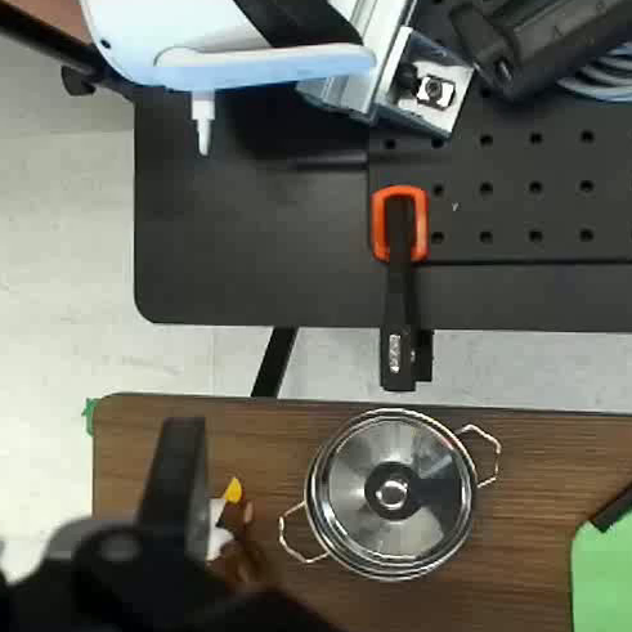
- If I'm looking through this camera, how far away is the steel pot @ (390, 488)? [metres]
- 0.552 m, roughly.
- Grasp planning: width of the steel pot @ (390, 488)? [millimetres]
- Maybe 99 mm.
